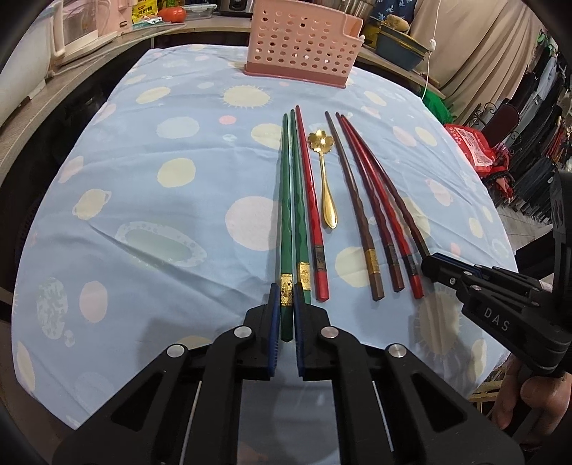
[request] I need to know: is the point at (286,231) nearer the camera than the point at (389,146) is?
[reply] Yep.
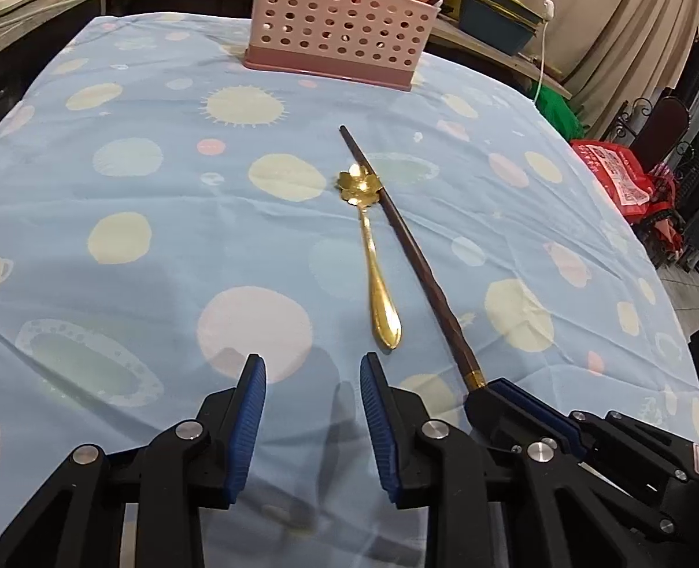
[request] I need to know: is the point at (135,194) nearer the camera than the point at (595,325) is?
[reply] Yep.
